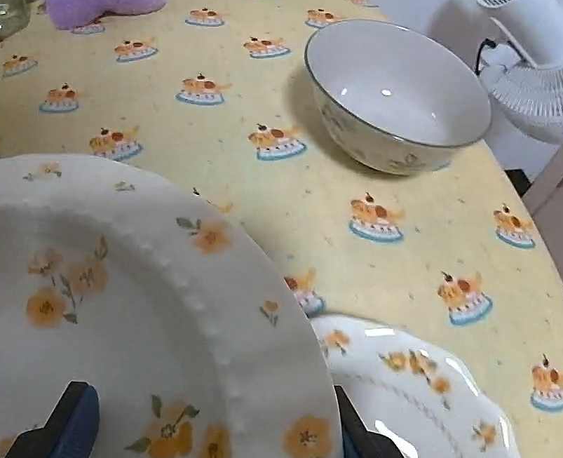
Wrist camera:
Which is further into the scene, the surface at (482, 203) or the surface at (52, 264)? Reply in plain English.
The surface at (482, 203) is further away.
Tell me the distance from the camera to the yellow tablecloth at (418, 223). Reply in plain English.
That's 28.2 centimetres.
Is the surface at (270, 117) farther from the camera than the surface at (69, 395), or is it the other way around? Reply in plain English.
It's the surface at (270, 117).
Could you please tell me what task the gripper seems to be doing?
Handling a plate
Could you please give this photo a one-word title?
Tableware
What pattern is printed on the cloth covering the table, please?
Repeated small cartoon dessert-like motifs
